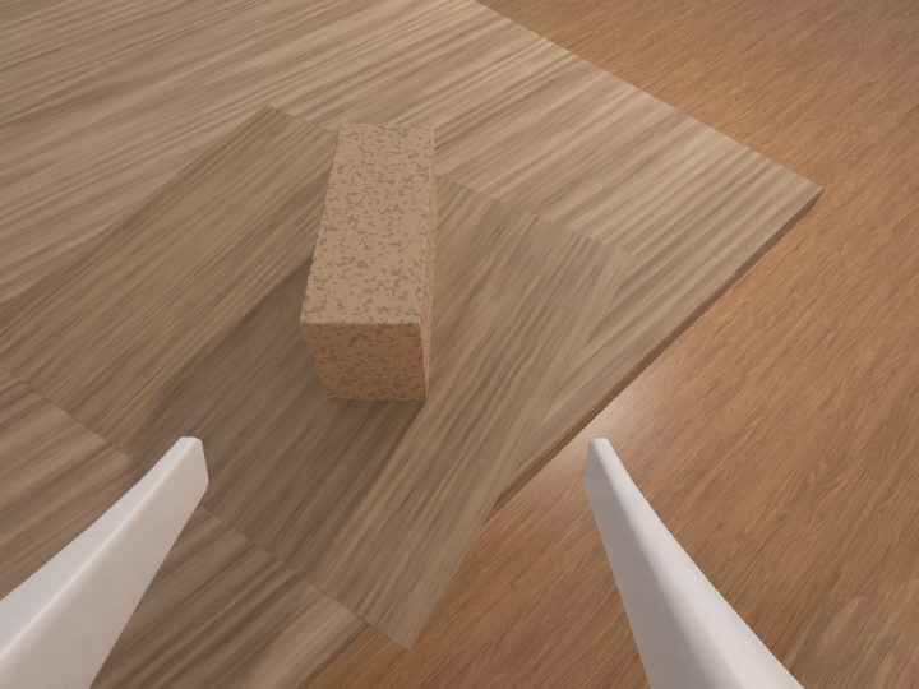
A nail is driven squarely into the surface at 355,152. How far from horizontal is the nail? 90°.
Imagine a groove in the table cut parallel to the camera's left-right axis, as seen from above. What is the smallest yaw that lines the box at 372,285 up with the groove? 89°.
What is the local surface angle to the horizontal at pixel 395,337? 90°.
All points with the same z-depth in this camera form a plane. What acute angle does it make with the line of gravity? 57°.
